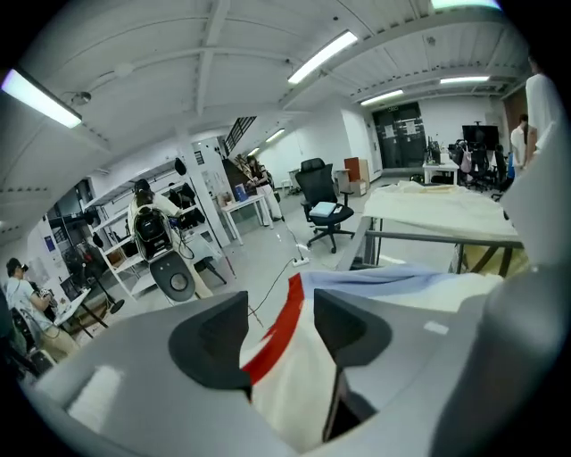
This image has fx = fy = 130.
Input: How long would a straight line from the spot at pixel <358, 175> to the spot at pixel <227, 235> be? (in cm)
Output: 379.5 cm.
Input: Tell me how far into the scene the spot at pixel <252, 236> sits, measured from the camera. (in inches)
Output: 110.4 in.
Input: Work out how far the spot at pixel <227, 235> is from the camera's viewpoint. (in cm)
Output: 308.5 cm.
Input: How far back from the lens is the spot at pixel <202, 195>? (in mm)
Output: 2447 mm.
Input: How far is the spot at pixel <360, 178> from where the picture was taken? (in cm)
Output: 334.4 cm.
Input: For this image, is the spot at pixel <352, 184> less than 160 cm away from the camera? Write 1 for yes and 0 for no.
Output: 0
